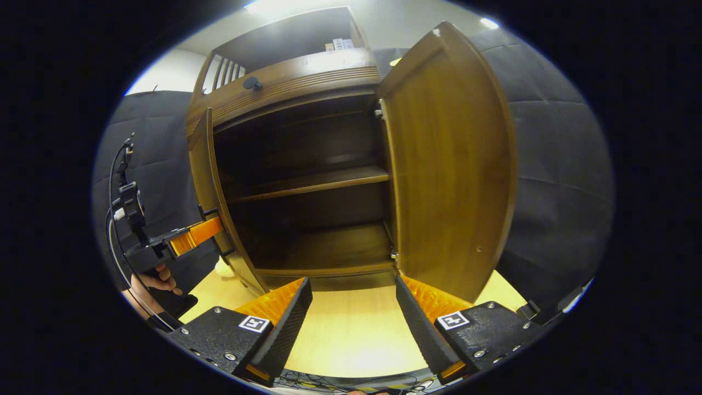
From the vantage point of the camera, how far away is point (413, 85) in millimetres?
170

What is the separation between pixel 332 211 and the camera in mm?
729

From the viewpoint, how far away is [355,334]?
32.3cm

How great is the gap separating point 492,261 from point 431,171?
140 mm

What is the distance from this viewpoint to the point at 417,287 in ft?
0.377

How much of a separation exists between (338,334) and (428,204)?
42.1 cm

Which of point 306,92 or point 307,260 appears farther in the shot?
point 307,260

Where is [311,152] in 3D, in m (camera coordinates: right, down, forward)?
(-0.149, -0.209, 0.615)

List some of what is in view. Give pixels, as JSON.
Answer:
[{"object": "pale desk", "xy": [351, 339]}, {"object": "shelf", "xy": [315, 182]}]

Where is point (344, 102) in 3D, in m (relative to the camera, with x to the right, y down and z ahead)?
(-0.018, -0.281, 0.372)

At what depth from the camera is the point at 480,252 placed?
4.93 inches

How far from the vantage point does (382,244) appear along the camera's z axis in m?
0.556

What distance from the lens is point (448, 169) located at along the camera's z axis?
163 millimetres

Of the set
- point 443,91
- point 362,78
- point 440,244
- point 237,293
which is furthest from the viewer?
point 237,293

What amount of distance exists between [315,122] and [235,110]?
0.320 meters

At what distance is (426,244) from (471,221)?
0.129 m

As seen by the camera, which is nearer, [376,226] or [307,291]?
[307,291]

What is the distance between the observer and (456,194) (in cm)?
15.9
